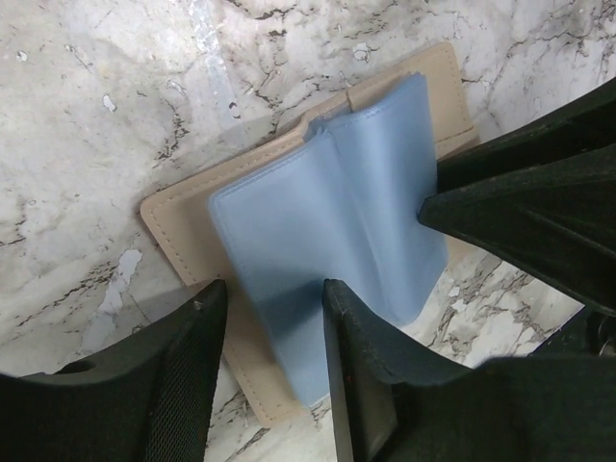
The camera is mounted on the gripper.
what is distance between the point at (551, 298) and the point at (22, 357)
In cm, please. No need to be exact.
30
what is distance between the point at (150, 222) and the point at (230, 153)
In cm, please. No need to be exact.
4
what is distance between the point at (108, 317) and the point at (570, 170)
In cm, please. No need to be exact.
16
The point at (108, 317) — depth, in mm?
133
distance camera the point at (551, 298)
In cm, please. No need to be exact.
29
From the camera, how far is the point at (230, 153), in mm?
147
